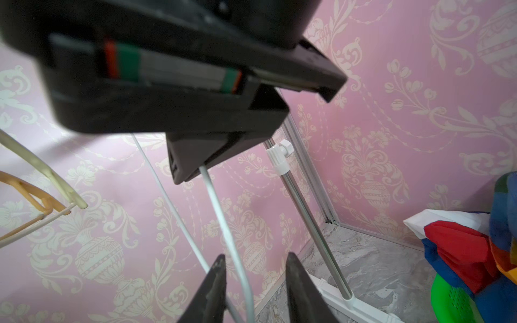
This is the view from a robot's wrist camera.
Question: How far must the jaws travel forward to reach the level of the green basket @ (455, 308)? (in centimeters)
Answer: 9.1 centimeters

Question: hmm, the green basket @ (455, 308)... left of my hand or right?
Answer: Right

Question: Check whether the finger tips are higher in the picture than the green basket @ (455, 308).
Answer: Yes

